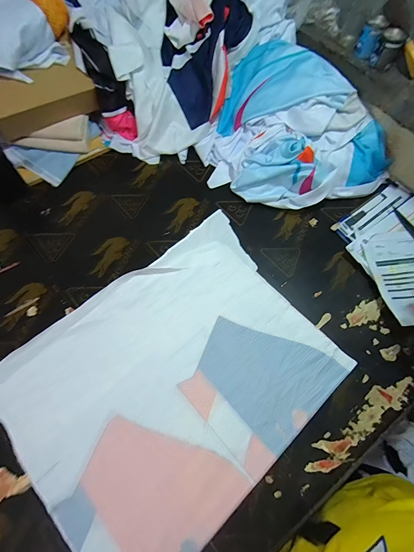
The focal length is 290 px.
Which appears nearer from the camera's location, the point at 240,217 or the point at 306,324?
the point at 306,324

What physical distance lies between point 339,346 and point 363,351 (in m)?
0.05

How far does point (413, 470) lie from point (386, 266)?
0.88 m

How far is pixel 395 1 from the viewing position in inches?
23.58

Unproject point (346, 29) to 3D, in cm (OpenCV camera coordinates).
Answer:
(33.4, -59.0, 69.6)

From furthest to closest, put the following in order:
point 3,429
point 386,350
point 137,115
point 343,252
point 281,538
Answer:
point 137,115
point 343,252
point 386,350
point 3,429
point 281,538

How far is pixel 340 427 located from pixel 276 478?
14.1 cm

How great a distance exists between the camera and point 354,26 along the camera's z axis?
2.221ft

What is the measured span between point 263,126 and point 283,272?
0.37 m

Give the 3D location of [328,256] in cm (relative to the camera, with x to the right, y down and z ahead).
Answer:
(27.4, -4.4, 65.9)

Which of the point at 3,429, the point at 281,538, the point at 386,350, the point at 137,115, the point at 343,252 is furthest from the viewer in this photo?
the point at 137,115

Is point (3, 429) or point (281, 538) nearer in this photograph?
point (281, 538)

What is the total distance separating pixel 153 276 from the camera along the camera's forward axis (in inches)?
24.25

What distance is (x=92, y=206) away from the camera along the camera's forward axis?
704 mm

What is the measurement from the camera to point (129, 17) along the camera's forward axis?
735 mm

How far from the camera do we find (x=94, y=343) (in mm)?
554

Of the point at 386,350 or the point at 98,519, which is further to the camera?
the point at 386,350

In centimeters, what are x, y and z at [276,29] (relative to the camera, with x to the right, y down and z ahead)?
(16.9, -60.1, 70.9)

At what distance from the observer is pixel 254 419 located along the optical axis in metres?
0.51

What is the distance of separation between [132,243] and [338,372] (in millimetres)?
503

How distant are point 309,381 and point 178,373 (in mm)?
243

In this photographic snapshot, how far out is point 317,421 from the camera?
510mm

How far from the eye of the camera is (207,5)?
0.65m
